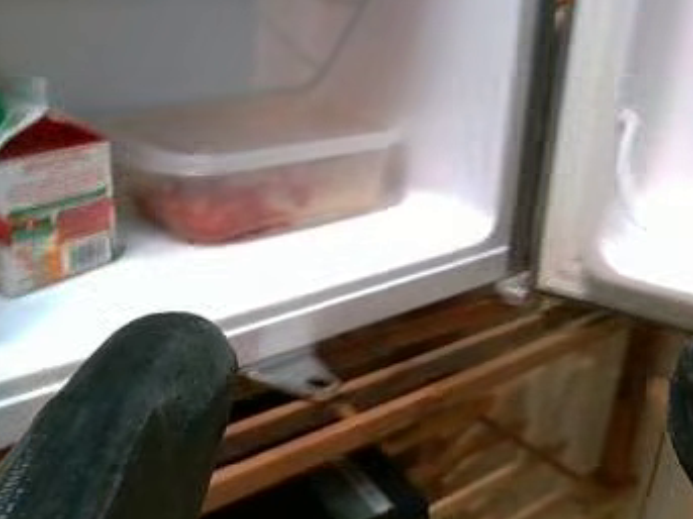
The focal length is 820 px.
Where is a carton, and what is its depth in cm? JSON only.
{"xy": [21, 190], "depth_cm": 41.4}
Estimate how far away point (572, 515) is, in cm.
71.8
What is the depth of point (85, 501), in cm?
6.2
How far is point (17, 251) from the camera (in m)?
0.422
